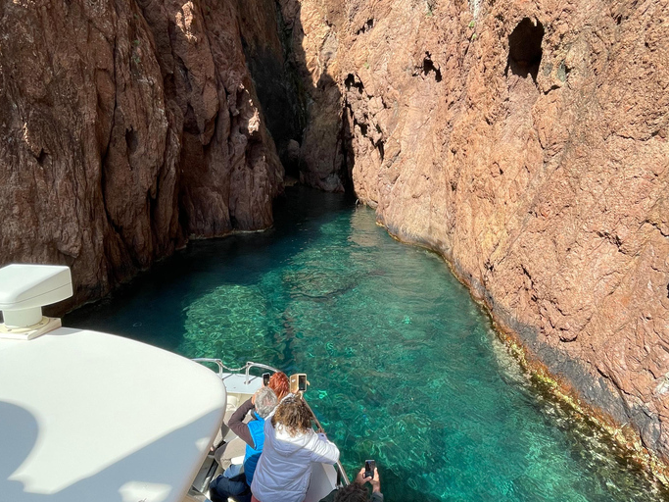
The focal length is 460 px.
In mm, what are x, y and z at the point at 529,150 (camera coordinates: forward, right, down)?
(9432, 3977, -2047)

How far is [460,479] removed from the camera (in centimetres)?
553

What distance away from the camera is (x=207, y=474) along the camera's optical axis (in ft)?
14.2

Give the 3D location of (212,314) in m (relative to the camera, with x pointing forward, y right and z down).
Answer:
(10.26, -2.70, 1.40)

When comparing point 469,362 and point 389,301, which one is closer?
point 469,362

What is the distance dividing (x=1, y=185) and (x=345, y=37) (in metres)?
23.2

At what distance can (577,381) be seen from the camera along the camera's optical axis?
6.81 metres

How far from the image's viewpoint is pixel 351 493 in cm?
326

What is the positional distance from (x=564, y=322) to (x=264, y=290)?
7.06 m

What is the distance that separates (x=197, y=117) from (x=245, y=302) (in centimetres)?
802

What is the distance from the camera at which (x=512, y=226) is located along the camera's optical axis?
9512 mm

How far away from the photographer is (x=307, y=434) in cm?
333

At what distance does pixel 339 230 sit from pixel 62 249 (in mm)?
10480

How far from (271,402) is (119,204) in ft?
32.9

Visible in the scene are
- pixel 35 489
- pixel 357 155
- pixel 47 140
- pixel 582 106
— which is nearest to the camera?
pixel 35 489

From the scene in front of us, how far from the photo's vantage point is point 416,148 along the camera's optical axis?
17259 millimetres

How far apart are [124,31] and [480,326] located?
11.3 meters

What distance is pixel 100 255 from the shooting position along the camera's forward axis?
35.5ft

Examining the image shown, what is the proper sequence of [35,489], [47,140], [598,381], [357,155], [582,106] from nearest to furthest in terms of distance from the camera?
[35,489], [598,381], [582,106], [47,140], [357,155]

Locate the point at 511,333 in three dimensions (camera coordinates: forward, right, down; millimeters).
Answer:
(8694, 3334, 1557)

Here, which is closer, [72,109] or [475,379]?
[475,379]

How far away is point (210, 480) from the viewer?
4255 mm
